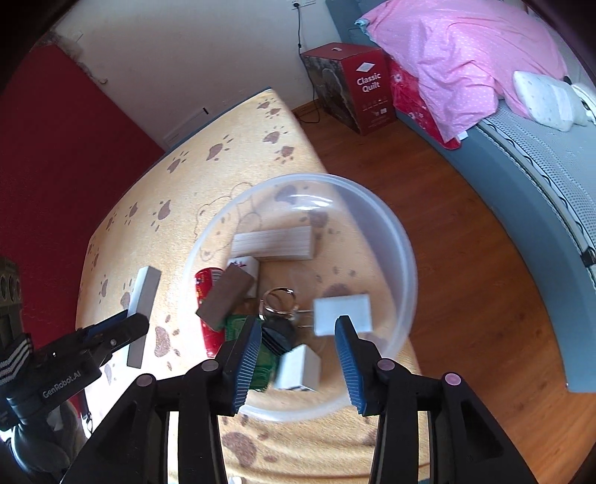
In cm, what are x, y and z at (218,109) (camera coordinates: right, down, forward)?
(-57.5, -109.3, 130.7)

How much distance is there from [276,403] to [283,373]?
0.163 feet

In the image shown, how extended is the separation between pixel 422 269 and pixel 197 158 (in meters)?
0.846

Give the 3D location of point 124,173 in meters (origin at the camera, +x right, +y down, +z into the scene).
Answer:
(-0.973, -0.495, 0.939)

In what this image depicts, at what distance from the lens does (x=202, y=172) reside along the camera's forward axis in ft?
1.170

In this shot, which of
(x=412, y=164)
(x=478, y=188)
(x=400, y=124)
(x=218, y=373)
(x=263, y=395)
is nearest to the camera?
(x=218, y=373)

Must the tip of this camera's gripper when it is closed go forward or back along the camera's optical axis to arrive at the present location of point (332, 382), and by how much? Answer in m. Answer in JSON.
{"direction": "forward", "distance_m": 0.040}

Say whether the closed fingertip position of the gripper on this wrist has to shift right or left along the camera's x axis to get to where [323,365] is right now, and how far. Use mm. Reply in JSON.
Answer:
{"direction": "right", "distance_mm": 19}

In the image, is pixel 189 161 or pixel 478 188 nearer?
pixel 189 161

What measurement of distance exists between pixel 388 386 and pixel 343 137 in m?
1.460

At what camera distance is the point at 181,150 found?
1.444 feet

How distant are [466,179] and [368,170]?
51.6 centimetres

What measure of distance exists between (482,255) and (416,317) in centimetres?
39.6

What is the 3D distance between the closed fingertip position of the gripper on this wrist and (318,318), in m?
0.044

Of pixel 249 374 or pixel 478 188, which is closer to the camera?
pixel 249 374

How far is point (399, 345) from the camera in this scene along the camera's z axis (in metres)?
0.135

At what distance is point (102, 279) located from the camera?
0.400 m

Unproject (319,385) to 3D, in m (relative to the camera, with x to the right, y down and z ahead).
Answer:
(0.017, 0.102, 0.172)

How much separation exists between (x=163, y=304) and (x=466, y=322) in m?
0.928

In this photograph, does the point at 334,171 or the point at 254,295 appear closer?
the point at 254,295

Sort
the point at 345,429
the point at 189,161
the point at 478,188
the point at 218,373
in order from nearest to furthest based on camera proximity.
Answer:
the point at 218,373
the point at 345,429
the point at 189,161
the point at 478,188

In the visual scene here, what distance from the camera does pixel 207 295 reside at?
7.71 inches

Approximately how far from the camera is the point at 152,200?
1.314ft

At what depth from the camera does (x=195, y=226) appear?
0.305m

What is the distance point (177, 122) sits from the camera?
1267 millimetres

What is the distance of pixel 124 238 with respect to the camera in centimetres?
40.4

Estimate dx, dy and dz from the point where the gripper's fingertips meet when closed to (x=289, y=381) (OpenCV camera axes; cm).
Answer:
(-0.8, 4.7, 1.7)
